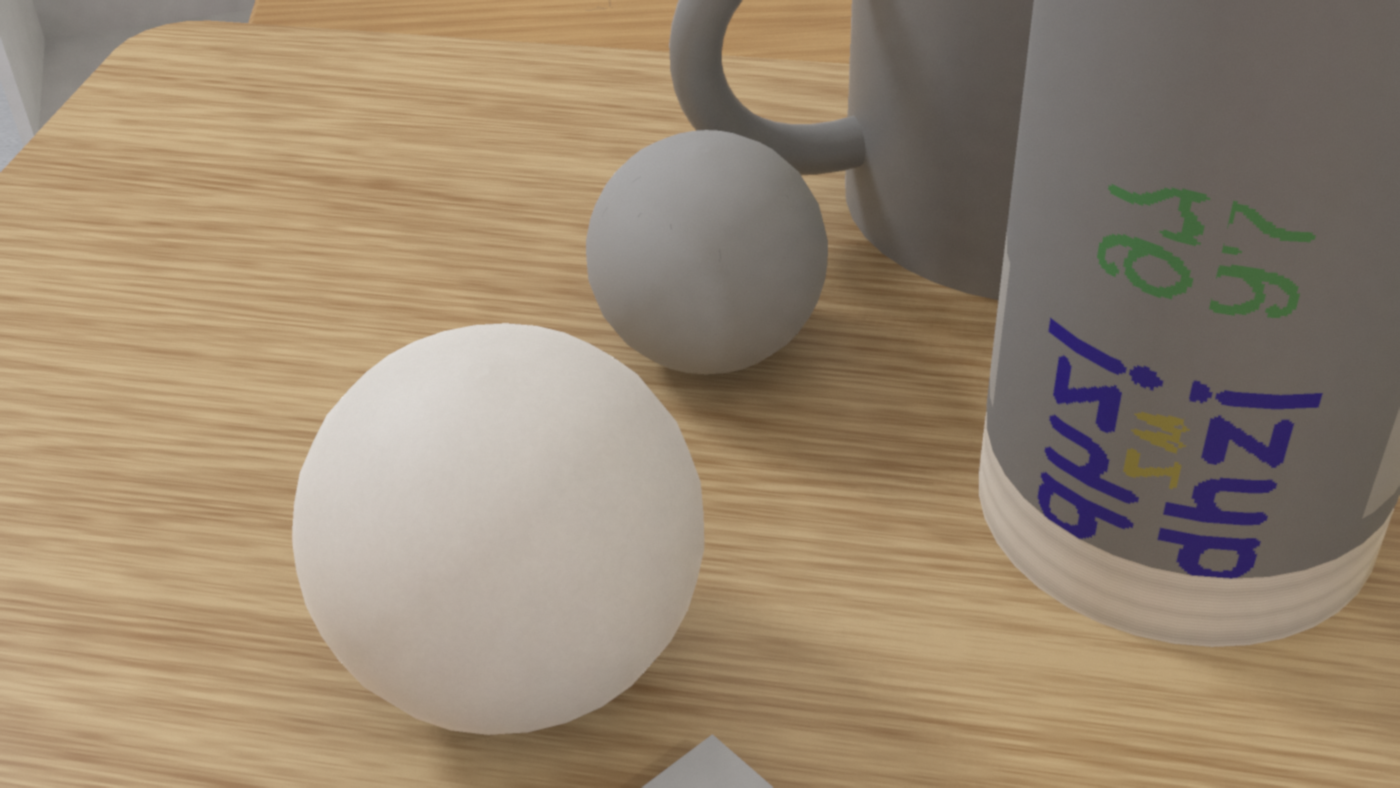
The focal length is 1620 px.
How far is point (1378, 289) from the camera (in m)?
0.201
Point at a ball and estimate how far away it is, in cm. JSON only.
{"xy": [706, 252], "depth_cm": 26.6}
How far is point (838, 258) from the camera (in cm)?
32.1
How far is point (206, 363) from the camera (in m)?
0.301
